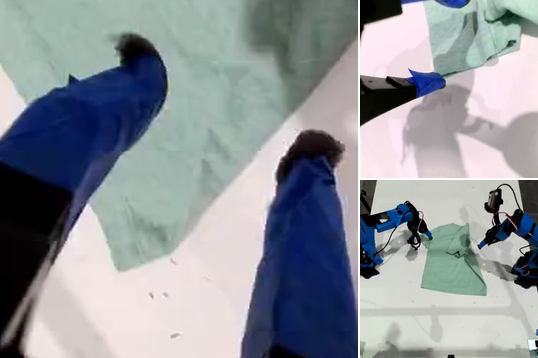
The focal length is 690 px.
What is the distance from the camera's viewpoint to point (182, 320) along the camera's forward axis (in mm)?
347

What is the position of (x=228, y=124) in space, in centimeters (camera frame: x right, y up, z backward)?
(2.1, 2.3, -29.4)

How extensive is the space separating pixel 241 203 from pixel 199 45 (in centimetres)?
7.1

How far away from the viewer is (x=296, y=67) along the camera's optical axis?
0.889 feet

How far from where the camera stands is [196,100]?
0.296m

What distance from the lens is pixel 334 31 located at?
25.9 centimetres

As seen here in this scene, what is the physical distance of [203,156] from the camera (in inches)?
12.03

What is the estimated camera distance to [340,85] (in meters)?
0.266

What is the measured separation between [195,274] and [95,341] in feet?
0.263

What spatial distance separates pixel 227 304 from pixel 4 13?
16.5 cm

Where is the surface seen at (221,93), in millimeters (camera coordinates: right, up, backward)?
(18, 36, -289)

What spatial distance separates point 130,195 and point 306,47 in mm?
113

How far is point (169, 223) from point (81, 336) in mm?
95

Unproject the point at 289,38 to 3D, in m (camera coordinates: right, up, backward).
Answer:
(0.043, 0.055, -0.268)

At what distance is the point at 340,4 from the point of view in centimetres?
25.4

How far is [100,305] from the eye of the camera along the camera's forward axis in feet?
1.199

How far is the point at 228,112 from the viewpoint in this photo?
0.956 feet

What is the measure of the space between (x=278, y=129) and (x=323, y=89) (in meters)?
0.026
